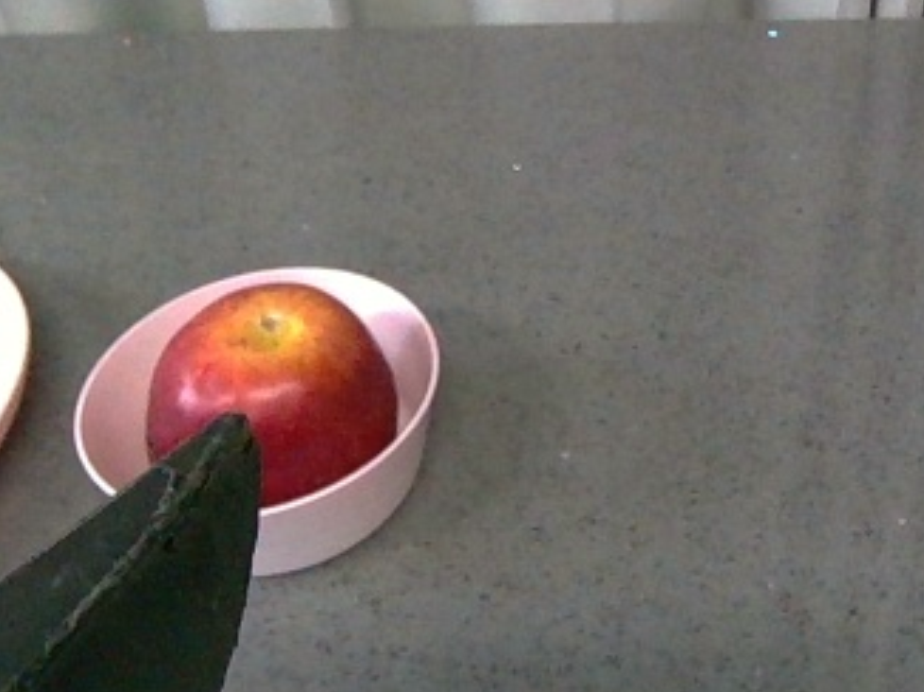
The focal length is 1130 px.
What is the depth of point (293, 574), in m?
0.366
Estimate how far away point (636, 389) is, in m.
0.438
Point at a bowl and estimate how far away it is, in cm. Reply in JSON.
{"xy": [307, 531], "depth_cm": 35.3}
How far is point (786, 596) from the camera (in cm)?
35.8
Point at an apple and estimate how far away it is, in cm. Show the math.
Pixel: (282, 355)
Opposite edges: (152, 452), (375, 341)
Apparent size = √((375 − 152)² + (452 − 341)²) = 249 px
Actual size ≈ 7.6 cm
Distance from the camera = focal length × actual size ÷ apparent size = 1130 × 7.6 ÷ 249 = 34.5 cm
